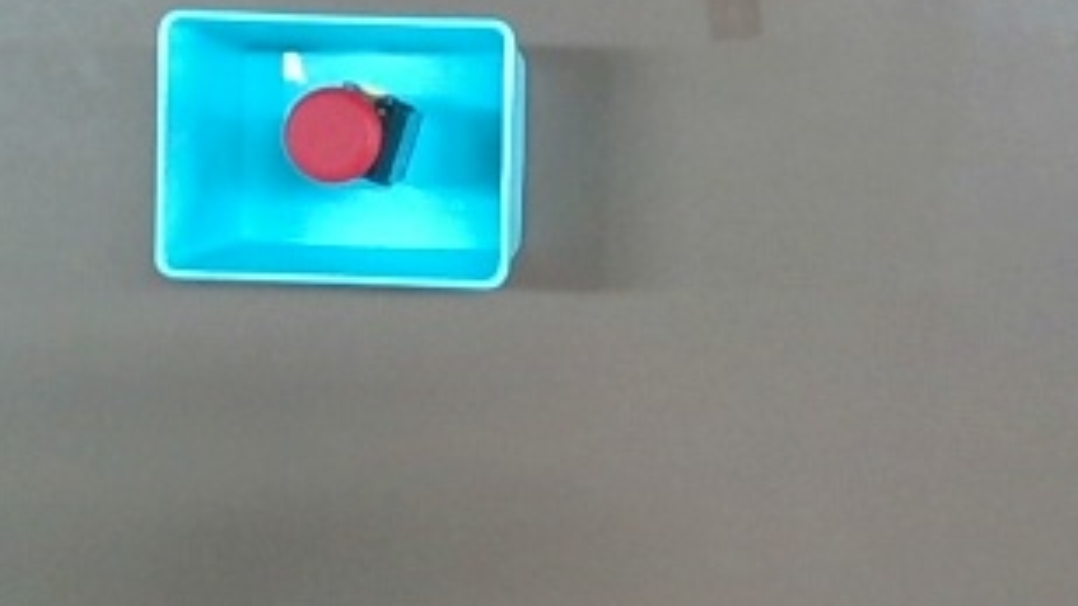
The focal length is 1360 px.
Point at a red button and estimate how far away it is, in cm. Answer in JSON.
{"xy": [334, 131], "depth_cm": 53.4}
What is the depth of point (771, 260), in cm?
61.5
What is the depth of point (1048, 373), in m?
0.616
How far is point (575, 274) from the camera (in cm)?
61.6
